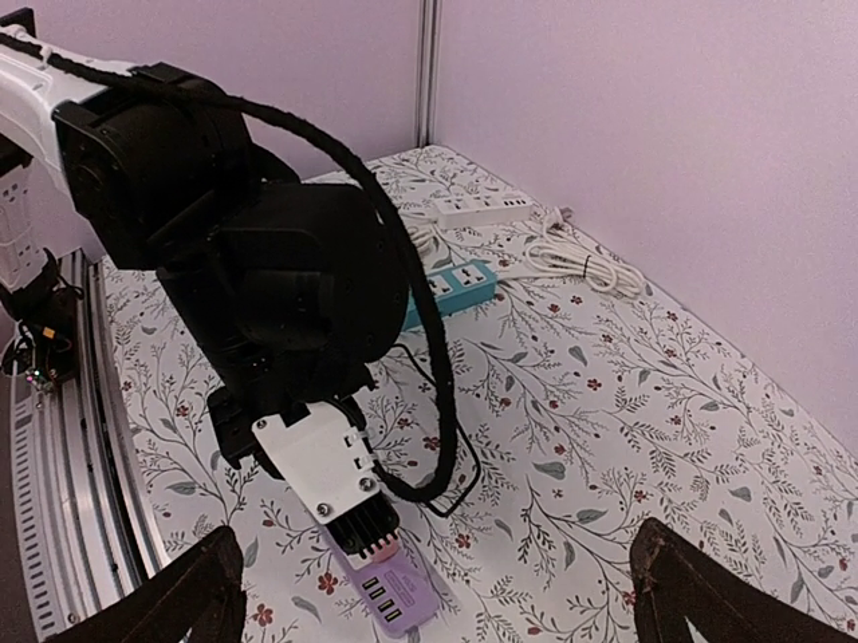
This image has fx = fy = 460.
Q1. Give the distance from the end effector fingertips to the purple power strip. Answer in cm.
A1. 26.7 cm

